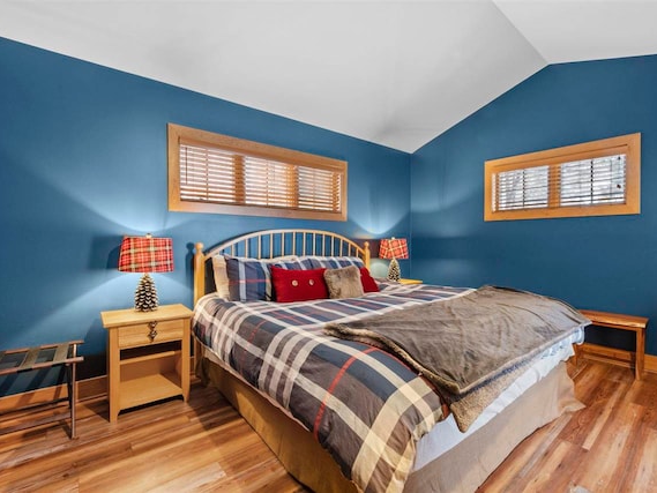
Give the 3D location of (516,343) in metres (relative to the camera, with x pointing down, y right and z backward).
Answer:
(0.46, 0.90, -1.56)

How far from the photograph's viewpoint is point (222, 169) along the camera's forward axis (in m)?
3.01

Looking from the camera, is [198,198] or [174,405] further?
[198,198]

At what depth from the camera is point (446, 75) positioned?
10.7 ft

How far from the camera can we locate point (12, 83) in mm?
2132

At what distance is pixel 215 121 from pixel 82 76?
0.96 meters

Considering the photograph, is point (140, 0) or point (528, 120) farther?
point (528, 120)

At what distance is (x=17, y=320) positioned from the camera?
7.05 feet

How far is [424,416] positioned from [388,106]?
3314 mm

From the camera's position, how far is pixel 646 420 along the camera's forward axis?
2036 millimetres

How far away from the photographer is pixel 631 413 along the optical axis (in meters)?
2.12

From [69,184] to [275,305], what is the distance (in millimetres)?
1684

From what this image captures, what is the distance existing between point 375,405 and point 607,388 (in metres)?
2.54

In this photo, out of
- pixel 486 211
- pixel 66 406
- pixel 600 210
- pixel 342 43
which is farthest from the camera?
pixel 486 211

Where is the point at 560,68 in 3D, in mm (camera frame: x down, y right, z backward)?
(-1843, 2406, -3362)

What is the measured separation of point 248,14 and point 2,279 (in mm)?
2377

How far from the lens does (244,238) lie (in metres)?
3.06

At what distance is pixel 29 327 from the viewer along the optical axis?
2.18 m

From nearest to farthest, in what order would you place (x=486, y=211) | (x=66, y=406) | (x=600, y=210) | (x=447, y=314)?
1. (x=447, y=314)
2. (x=66, y=406)
3. (x=600, y=210)
4. (x=486, y=211)

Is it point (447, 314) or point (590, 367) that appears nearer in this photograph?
point (447, 314)

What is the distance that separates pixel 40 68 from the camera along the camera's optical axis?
87.2 inches

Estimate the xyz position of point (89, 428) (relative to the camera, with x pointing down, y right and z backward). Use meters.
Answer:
(1.08, -1.42, -1.94)

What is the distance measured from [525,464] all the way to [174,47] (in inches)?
133
